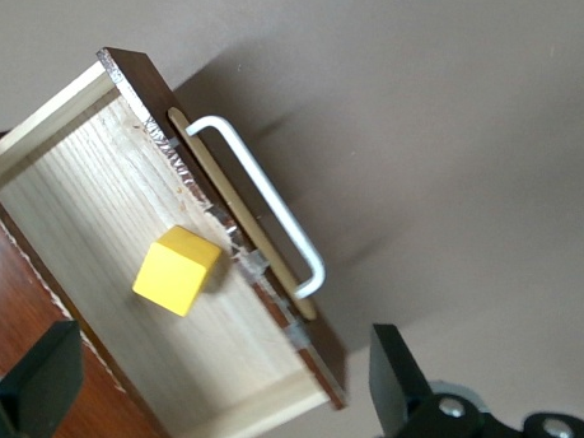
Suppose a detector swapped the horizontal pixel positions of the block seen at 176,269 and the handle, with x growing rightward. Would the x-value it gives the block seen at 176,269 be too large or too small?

too large

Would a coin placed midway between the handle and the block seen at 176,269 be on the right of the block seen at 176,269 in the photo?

yes

